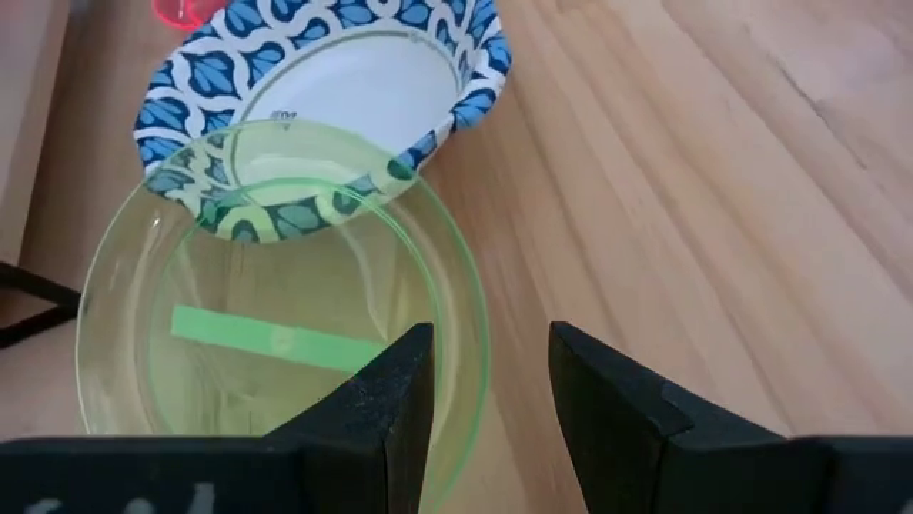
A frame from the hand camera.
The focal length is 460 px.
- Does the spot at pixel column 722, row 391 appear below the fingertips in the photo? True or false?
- True
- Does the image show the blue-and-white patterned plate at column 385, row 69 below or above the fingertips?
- Above
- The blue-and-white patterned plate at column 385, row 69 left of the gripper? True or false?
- True
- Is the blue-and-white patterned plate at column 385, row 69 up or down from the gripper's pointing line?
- Up
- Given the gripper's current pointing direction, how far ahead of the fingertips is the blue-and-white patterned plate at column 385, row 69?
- 18.8 cm
